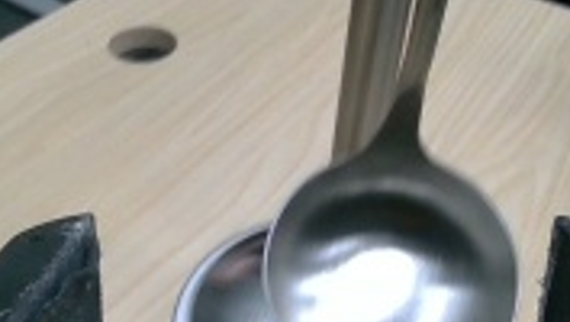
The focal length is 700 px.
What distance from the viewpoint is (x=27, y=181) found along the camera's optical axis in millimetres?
400

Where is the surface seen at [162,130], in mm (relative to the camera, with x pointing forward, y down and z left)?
(441, -19, 77)

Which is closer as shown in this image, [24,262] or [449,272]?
[24,262]

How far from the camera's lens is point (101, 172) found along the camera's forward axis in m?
0.409

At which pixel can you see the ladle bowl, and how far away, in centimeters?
[391,268], 19.2 centimeters

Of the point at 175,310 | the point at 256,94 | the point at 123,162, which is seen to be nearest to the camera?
the point at 175,310

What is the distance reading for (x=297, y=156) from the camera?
42.6 cm

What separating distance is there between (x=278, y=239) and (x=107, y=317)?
6.74 inches

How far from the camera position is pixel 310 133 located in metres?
0.443

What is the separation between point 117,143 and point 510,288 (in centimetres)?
29.7

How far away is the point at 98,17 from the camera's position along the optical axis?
54.5 cm

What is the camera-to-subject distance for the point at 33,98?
46.2 centimetres

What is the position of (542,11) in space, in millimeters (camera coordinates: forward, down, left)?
(571, -117, -203)

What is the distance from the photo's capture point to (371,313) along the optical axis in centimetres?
18.7

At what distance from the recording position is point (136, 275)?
0.350 metres

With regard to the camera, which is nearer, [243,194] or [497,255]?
[497,255]

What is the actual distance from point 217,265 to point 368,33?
16.3cm
